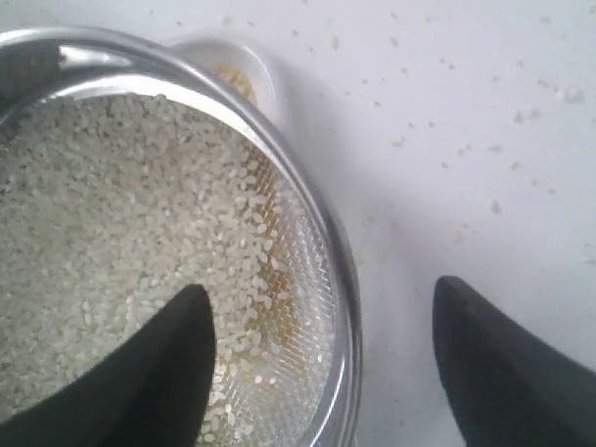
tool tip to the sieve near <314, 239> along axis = 5.3 cm
